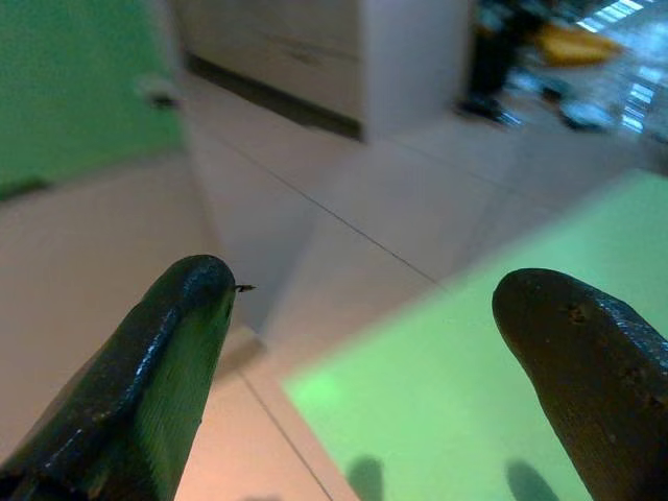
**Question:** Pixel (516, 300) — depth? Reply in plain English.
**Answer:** Looks like 3.5 inches.

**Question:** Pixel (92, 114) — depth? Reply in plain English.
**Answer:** Looks like 20.9 inches.

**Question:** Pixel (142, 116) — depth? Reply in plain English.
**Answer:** Looks like 22.3 inches.

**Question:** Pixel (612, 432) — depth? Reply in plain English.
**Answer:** Looks like 2.6 inches.

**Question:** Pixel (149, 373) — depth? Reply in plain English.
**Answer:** Looks like 2.4 inches.

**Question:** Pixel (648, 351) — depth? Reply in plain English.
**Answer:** Looks like 2.4 inches.

